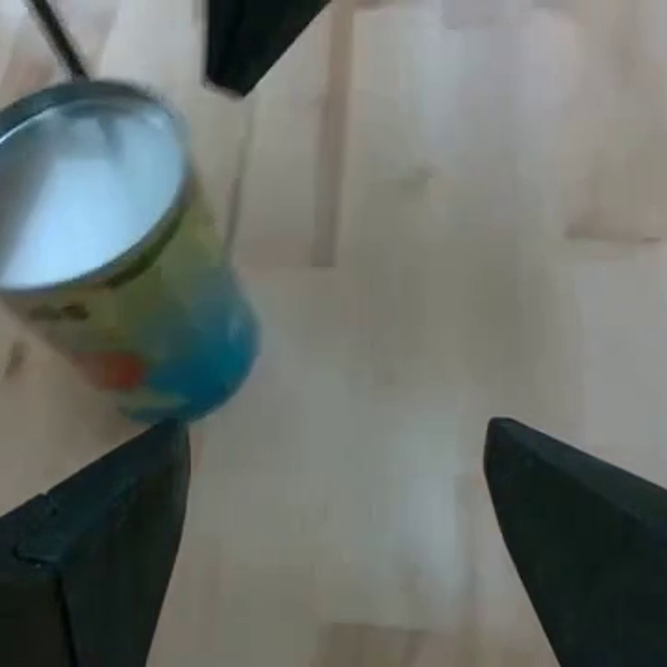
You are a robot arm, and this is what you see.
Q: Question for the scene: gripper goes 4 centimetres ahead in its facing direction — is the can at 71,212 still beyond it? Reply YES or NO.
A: YES
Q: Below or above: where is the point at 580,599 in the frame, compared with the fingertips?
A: below
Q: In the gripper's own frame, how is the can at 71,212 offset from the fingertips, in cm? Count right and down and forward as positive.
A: (-6.4, -3.4, 5.5)
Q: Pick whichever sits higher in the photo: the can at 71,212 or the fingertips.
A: the can at 71,212
